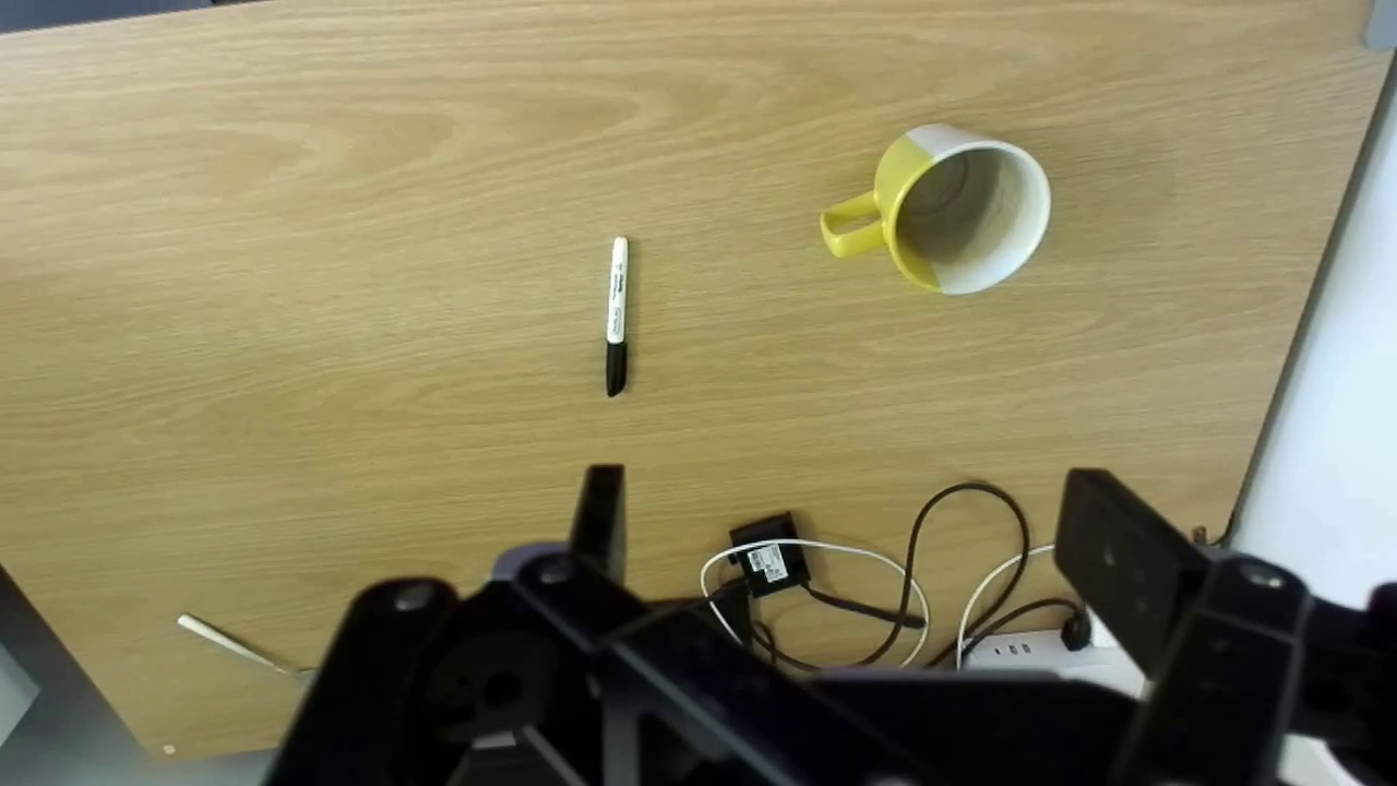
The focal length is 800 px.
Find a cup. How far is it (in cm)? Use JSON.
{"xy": [953, 209], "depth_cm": 58.3}
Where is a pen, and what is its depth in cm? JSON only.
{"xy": [618, 247], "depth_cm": 60.2}
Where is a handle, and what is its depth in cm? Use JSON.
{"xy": [856, 241], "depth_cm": 52.1}
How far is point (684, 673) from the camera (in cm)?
8.7
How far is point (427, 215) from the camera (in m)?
0.58
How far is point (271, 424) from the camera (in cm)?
68.1
